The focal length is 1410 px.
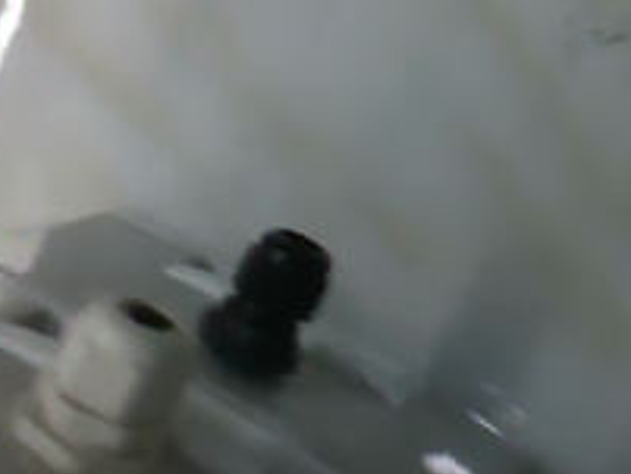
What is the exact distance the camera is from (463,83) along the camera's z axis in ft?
1.463

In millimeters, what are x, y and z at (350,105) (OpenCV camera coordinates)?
(11, -43, 460)

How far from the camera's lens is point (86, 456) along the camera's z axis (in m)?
0.308

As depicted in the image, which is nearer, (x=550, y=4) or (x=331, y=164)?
(x=550, y=4)

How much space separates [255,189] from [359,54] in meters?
0.057

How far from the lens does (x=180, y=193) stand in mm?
484

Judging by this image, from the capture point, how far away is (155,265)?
450 millimetres

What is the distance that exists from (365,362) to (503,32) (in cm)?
11.3

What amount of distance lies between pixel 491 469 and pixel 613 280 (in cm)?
6.9

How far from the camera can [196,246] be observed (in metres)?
0.484

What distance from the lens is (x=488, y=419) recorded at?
455 mm

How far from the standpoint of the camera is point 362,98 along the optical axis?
0.458 metres

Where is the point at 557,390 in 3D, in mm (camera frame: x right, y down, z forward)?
(76, 49, 446)

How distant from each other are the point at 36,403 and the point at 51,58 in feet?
0.675

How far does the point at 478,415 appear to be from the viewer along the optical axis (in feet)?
1.495

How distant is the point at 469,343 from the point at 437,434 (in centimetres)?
3.9

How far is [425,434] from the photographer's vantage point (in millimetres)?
423

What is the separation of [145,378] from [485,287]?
0.172 metres

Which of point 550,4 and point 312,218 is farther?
point 312,218

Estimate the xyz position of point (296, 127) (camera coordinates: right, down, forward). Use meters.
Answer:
(-0.006, -0.036, 0.467)
